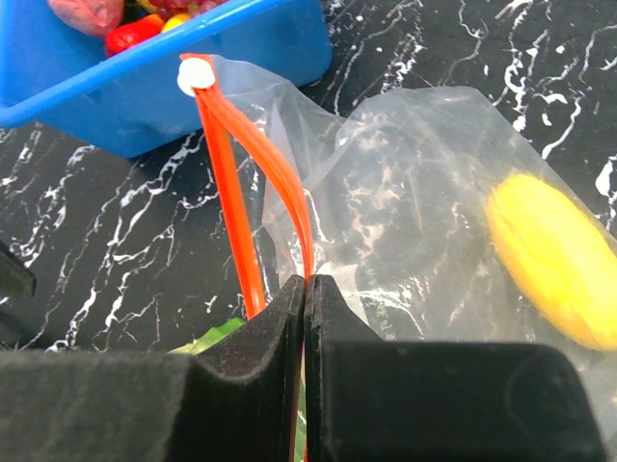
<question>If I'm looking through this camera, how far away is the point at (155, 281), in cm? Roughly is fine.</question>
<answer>39 centimeters</answer>
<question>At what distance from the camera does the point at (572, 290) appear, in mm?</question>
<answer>236 millimeters</answer>
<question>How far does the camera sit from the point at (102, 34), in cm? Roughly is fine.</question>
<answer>45 centimeters</answer>
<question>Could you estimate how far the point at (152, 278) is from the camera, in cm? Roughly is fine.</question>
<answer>40 centimeters</answer>
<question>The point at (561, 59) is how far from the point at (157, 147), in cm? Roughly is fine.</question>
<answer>39 centimeters</answer>
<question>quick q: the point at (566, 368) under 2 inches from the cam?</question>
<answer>yes</answer>
